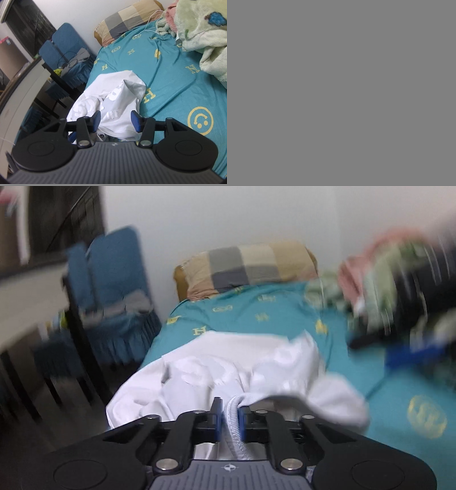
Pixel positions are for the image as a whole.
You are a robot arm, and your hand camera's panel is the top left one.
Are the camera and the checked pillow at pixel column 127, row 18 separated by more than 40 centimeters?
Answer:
Yes.
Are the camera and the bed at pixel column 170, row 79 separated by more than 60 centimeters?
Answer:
No.
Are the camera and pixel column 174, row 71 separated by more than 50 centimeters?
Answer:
No.
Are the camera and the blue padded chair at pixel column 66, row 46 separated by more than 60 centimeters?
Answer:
Yes.
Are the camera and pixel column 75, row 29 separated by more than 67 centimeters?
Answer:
Yes.
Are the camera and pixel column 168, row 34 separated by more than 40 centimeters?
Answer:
Yes.
